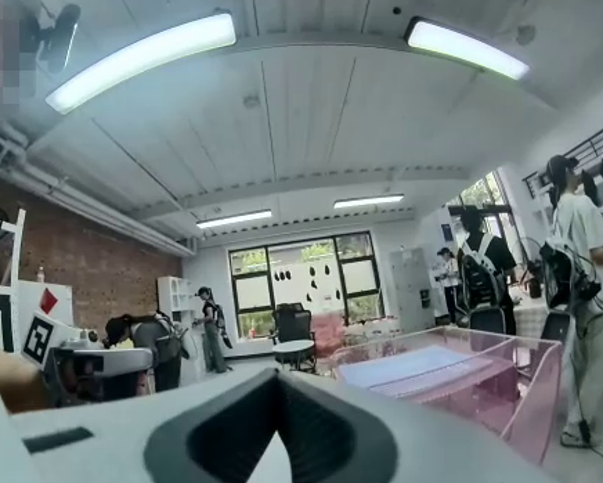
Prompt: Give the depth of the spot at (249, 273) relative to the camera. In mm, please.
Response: 4436 mm

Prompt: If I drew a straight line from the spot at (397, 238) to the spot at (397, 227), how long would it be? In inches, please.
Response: 10.8 in

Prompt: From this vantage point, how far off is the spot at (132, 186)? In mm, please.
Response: 2235 mm

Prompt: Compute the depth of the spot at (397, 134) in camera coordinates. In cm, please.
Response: 236.8 cm

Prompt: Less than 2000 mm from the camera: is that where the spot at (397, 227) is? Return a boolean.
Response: false

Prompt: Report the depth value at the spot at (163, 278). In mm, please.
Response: 3268 mm

